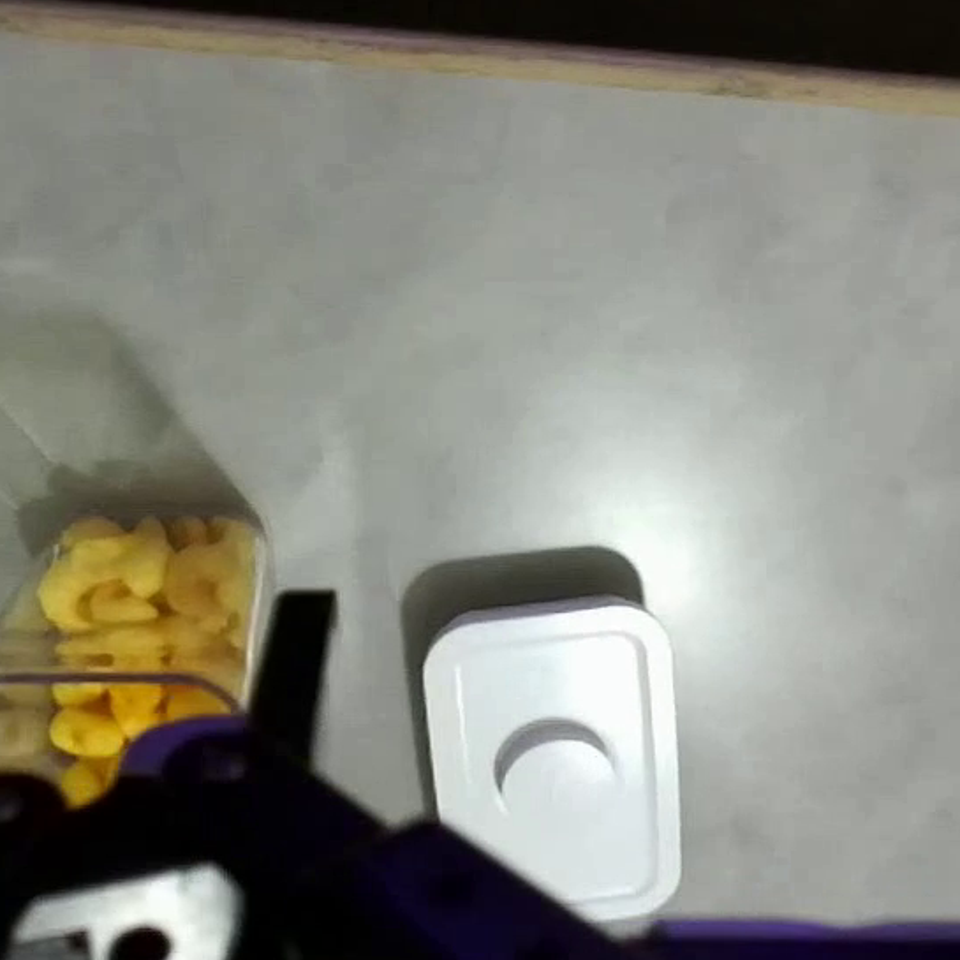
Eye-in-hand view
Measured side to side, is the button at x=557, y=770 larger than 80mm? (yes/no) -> No
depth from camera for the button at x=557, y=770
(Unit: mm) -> 562mm.
